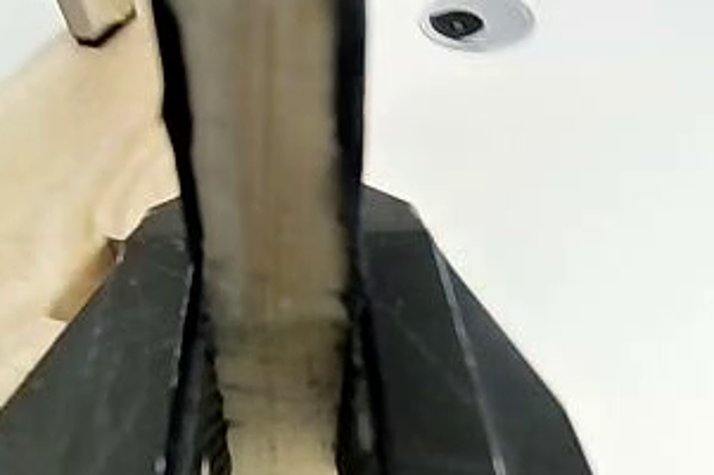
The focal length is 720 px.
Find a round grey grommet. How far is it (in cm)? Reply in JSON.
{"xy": [468, 20], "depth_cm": 37.9}
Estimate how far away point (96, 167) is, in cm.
28.6
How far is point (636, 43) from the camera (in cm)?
34.9
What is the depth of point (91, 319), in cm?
6.7
